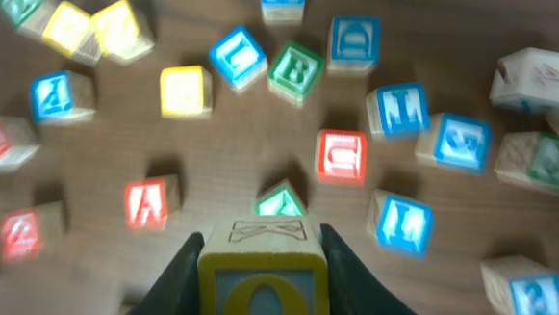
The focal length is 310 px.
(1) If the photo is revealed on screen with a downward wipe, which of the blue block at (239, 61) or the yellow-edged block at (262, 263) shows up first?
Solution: the blue block
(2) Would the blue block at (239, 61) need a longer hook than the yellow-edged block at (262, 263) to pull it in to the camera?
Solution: yes
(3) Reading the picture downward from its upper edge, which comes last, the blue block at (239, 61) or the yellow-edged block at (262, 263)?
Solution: the yellow-edged block
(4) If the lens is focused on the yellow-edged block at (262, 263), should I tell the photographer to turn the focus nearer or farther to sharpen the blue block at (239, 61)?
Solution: farther
